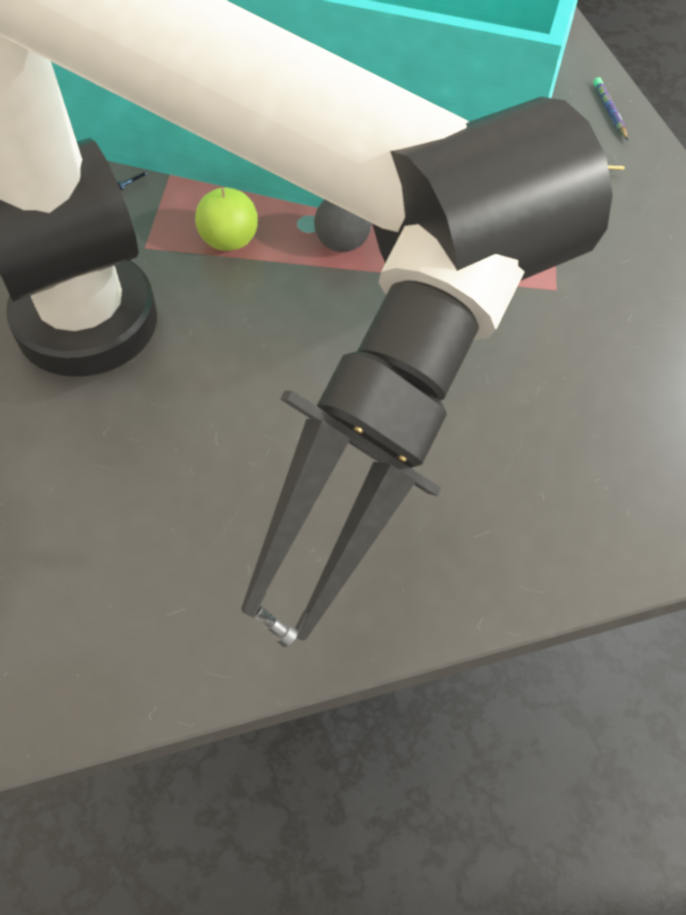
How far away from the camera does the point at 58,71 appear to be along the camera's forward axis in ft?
2.717

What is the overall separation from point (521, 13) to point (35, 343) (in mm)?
734

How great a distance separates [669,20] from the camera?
7.478 feet

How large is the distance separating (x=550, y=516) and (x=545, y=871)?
717 mm

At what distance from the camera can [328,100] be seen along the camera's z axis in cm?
47.3

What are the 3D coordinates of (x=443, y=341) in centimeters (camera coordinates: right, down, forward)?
(5.6, -6.5, 46.7)

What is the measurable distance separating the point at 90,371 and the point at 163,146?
27.9 cm

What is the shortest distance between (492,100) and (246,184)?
280mm

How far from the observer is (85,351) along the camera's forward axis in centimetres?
72.6

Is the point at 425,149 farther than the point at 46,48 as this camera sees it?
No

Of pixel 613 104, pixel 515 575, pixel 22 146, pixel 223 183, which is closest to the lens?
pixel 22 146

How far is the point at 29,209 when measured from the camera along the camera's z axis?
24.68 inches

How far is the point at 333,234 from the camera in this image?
2.636ft

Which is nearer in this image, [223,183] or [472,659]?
[472,659]

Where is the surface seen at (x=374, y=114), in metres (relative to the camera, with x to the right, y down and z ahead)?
(0.018, -0.194, 0.473)

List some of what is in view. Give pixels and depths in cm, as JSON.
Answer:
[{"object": "ball", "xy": [340, 228], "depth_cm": 79.9}, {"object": "coin", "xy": [306, 224], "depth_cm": 85.9}]

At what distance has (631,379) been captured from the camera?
765mm

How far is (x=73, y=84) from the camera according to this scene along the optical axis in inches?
32.93
